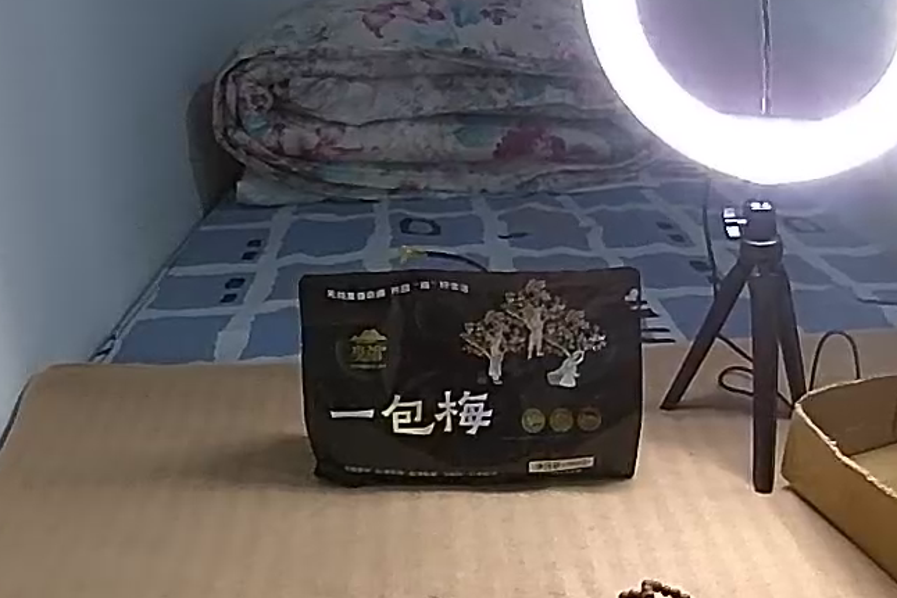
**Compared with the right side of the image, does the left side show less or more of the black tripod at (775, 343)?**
less

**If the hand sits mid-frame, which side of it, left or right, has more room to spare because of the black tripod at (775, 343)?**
left

